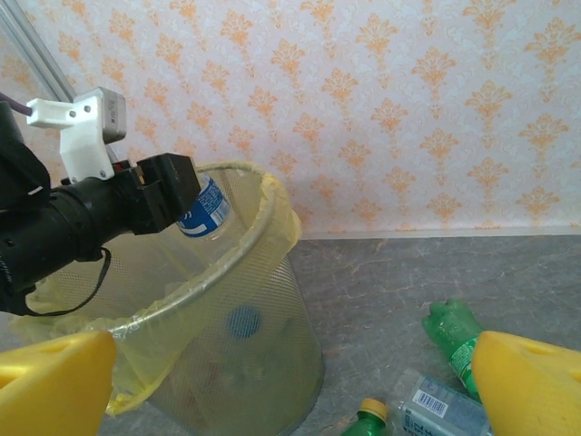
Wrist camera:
Is it the case that the spot at (320, 24) lies farther from the camera than the spot at (141, 220)? (Y/N) Y
Find the real distance, not the image one, between the spot at (141, 220) and the spot at (320, 24). 15.6 inches
Give me the depth of the spot at (477, 74). 19.7 inches
